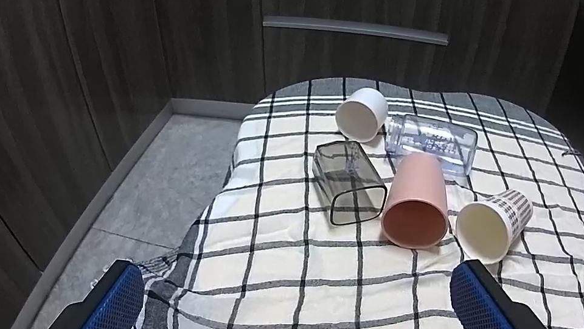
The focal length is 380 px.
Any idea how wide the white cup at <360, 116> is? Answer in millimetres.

Maybe 84 mm.

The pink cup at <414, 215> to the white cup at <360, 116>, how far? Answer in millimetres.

It's about 187 mm.

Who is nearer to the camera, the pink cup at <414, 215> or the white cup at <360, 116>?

Closer: the pink cup

